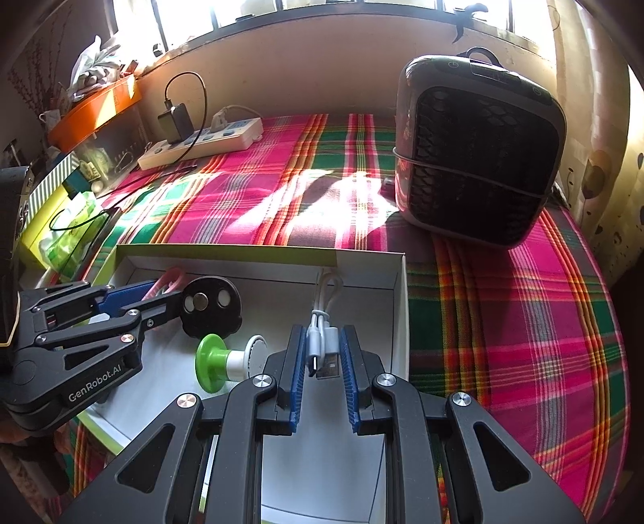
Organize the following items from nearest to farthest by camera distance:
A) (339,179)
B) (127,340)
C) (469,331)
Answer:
(127,340)
(469,331)
(339,179)

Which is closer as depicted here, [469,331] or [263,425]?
[263,425]

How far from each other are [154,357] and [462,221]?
23.8 cm

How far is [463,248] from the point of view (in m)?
0.169

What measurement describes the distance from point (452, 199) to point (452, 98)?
0.220 feet

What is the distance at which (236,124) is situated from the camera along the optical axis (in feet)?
1.090

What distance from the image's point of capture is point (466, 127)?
10.4 centimetres

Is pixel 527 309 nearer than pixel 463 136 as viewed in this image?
No

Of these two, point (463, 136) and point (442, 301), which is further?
point (442, 301)

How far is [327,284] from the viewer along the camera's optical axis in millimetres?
149

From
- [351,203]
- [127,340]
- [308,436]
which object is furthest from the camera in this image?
[351,203]

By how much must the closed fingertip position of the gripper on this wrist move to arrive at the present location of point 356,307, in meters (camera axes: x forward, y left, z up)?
(0.020, -0.021, 0.014)

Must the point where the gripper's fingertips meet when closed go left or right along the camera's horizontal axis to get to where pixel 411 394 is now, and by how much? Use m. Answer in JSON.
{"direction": "right", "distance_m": 0.028}

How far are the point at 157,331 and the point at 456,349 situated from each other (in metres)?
0.206

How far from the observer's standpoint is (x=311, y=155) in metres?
0.279

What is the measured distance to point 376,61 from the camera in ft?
0.989

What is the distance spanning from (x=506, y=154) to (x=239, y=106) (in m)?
0.413

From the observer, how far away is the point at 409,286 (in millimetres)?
156

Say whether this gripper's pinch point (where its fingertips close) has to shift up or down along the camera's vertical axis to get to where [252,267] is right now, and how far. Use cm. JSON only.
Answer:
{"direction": "up", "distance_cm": 3.8}

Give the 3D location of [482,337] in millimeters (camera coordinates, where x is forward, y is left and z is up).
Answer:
(128, -103, -42)

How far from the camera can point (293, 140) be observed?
317mm

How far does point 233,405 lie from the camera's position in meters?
0.064

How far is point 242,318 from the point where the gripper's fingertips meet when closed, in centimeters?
4.9

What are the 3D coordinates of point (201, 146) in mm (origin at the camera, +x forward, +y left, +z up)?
(315, 182, 191)

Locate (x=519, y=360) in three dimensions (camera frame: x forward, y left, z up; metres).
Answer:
(0.113, -0.128, -0.058)

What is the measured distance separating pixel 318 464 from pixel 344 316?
0.288ft

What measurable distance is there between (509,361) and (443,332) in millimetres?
52
